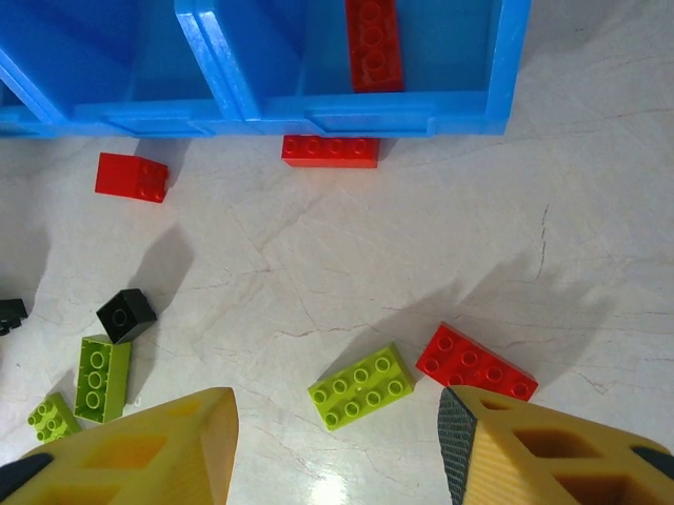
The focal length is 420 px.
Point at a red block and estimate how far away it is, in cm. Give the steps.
Location: (137, 178)
Endpoints: (129, 197), (135, 156)
Apparent size = sqrt((135 - 129)^2 + (197 - 156)^2) = 41 px
Real size: about 3.1 cm
Distance = focal length * real size / apparent size = 420 * 3.1 / 41 = 31.8 cm
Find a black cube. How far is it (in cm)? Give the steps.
Location: (127, 315)
Endpoints: (104, 328), (148, 303)
Apparent size = sqrt((148 - 104)^2 + (328 - 303)^2) = 51 px
Real size: about 3.7 cm
Distance = focal length * real size / apparent size = 420 * 3.7 / 51 = 30.5 cm
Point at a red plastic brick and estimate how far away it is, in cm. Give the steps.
Location: (375, 57)
Endpoints: (350, 47), (399, 43)
Apparent size = sqrt((399 - 350)^2 + (47 - 43)^2) = 49 px
Real size: about 3.2 cm
Distance = focal length * real size / apparent size = 420 * 3.2 / 49 = 27.4 cm
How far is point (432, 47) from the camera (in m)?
0.27
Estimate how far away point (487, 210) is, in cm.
26.4
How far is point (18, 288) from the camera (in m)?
0.38
